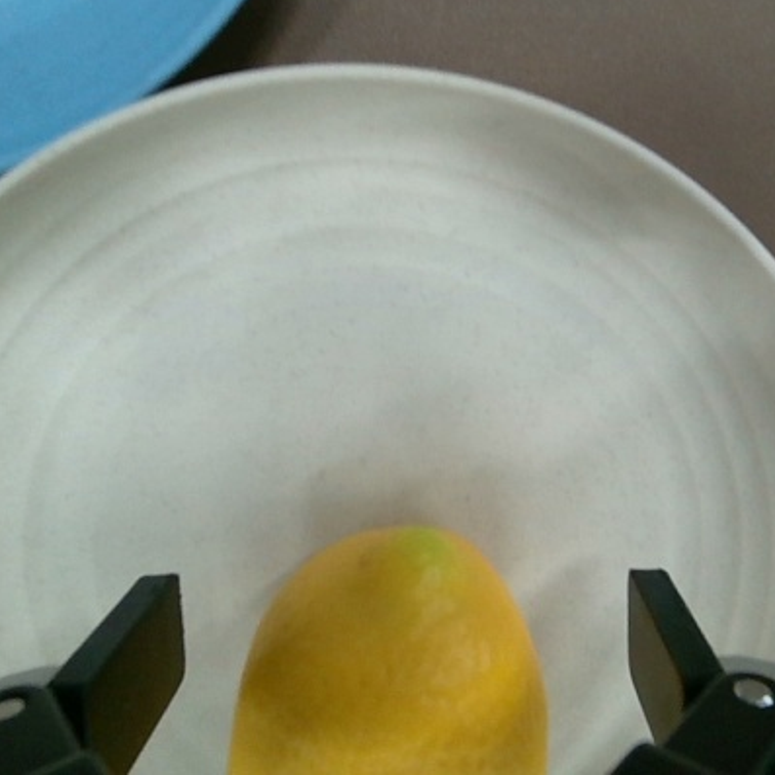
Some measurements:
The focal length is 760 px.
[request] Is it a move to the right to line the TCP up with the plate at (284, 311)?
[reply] nope
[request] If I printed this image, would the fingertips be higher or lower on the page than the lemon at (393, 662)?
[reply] higher
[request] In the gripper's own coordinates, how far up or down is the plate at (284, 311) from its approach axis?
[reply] up by 0.058m
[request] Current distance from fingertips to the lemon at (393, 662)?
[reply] 0.031m
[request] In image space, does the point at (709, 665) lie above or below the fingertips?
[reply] below
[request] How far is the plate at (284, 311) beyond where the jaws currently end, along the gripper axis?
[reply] 0.012m
